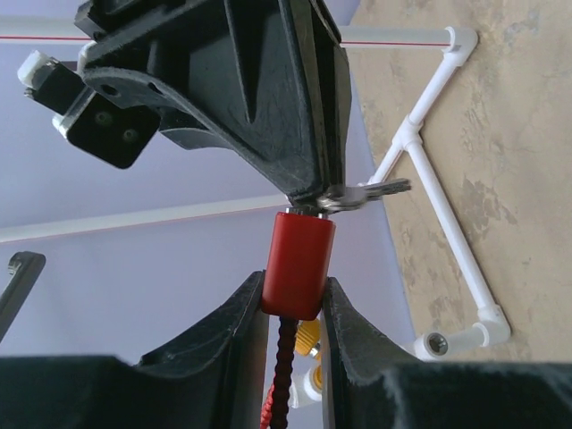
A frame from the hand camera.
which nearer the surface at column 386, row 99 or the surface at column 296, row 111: The surface at column 296, row 111.
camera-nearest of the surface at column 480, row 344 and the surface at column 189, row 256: The surface at column 480, row 344.
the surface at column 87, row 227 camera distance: 699 mm.
